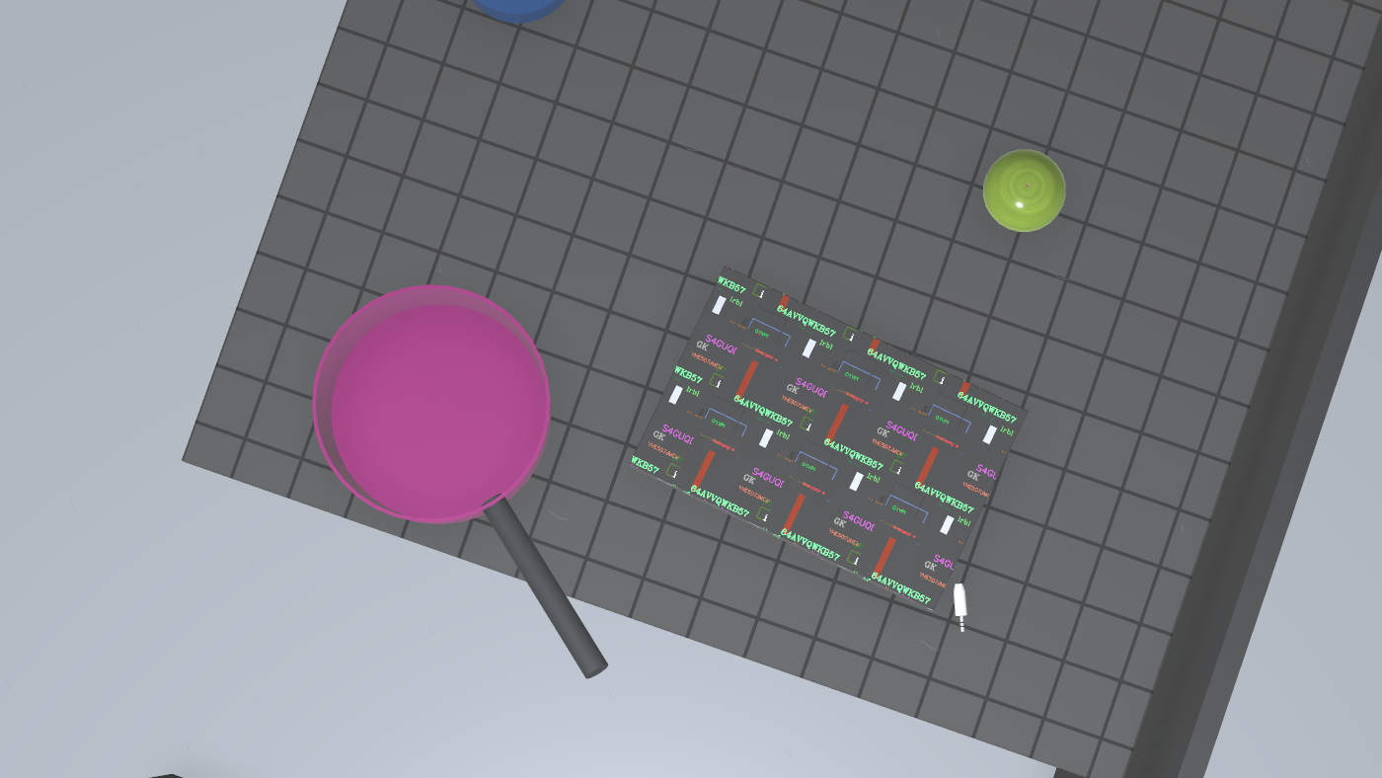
less depth (the plug near (959, 603) vs the spot at (385, 544)): the plug near (959, 603)
less depth (the spot at (692, 353) vs the spot at (571, 774)): the spot at (692, 353)
straight-line distance the plug near (959, 603) to the box near (828, 438): 0.6ft
estimated 3D distance, the pot near (443, 424) to the spot at (308, 116): 1.0ft
the box near (828, 438) depth: 11.0ft
the pot near (443, 424) camera distance: 11.2ft
the spot at (801, 331) z distance from camera: 11.0ft
depth to the spot at (788, 542): 11.1ft
